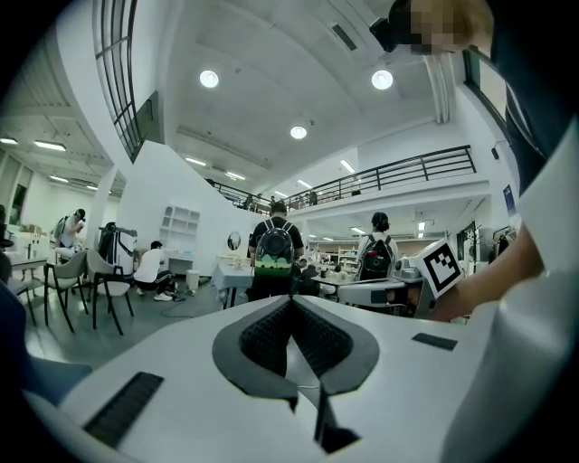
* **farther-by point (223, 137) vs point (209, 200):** 1.99 meters
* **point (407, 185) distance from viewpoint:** 3.17 meters
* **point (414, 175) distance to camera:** 3.35 meters
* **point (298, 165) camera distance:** 7.69 meters
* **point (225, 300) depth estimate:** 1.63 meters
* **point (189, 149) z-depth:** 7.05 meters
